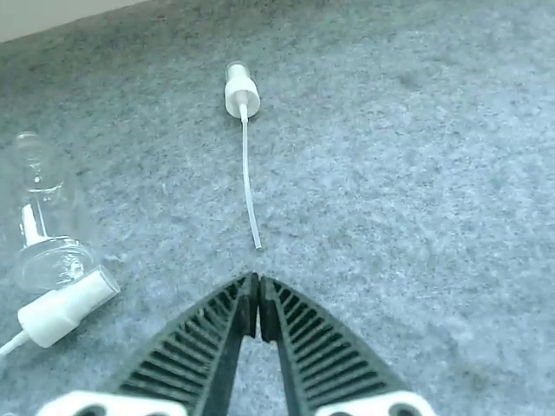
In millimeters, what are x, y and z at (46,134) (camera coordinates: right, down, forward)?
(-174, -53, 283)

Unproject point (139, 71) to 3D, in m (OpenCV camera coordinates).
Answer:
(-0.117, -0.109, 0.311)

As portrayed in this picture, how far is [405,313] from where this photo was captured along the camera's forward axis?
0.176 meters

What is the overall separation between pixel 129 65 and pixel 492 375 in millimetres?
321

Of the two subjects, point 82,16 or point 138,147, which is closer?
point 138,147

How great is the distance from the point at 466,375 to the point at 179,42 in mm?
311

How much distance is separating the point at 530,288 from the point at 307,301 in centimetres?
12.1

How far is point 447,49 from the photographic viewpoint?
27.5cm

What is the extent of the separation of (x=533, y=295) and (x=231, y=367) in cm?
14.1

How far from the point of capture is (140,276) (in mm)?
206

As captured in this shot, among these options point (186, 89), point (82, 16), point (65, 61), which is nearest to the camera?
point (186, 89)

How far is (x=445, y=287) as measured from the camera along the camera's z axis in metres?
0.181

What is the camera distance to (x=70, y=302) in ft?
0.608

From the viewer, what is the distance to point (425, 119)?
24.1 centimetres

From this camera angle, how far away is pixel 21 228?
23.6 centimetres

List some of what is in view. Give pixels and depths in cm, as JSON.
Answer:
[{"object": "table", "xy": [416, 173], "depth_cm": 21.9}]

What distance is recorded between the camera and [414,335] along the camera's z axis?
17.0 centimetres

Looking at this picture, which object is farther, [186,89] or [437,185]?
[186,89]
